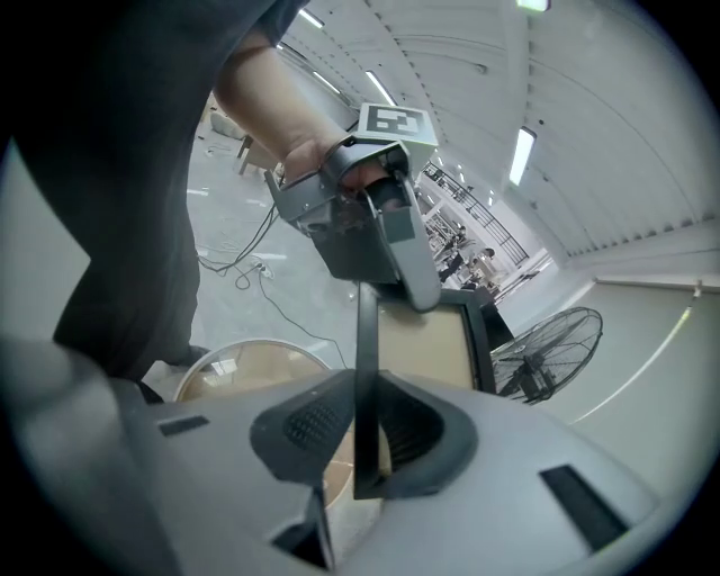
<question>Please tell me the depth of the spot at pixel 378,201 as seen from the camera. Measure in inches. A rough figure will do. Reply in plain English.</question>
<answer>Roughly 5in from the viewpoint.</answer>
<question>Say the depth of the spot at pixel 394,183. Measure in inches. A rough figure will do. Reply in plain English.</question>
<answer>The spot at pixel 394,183 sits about 5in away.</answer>
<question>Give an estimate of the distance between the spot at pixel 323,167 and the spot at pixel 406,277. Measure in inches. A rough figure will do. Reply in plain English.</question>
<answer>About 5in, straight-line.</answer>
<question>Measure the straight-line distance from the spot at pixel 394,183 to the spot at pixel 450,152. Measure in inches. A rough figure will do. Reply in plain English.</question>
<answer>About 185in.</answer>
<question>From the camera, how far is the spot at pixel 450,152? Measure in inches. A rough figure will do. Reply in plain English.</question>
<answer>Depth: 123in.</answer>
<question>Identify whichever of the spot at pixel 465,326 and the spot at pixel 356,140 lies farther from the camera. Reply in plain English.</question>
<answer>the spot at pixel 465,326</answer>
